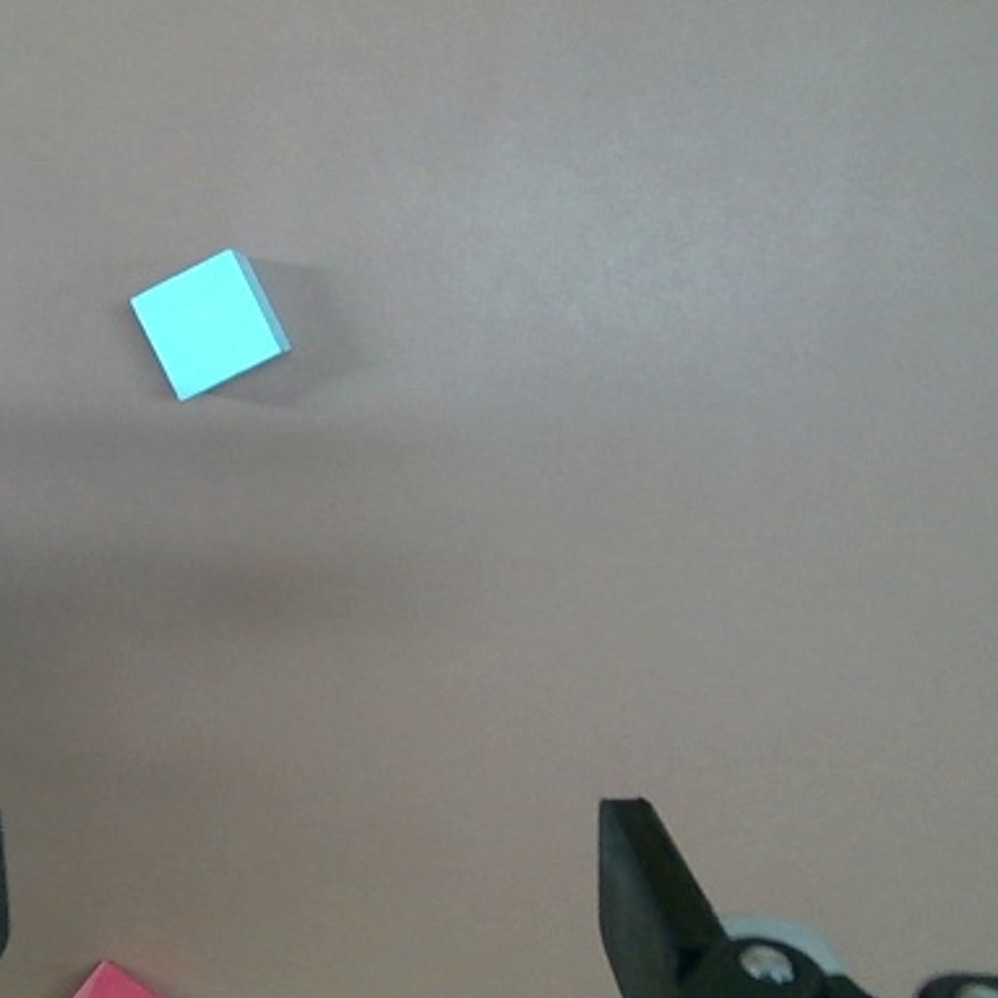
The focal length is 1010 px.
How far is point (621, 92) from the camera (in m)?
0.555
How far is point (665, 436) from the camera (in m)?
0.577
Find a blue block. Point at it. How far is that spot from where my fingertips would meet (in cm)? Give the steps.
Where the fingertips would meet: pixel (304, 814), depth: about 16.4 cm
Blue block: pixel (212, 324), depth: about 51.7 cm
Ahead = object depth - fingertip depth = 51.7 - 16.4 = 35.3 cm
Right of the fingertips: about -7.0 cm
Down from the fingertips: about -12.2 cm
Distance = sqrt(ahead^2 + right^2 + down^2) = sqrt(35.3^2 + (-7.0)^2 + (-12.2)^2) = 38.0 cm
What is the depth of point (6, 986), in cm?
63.6
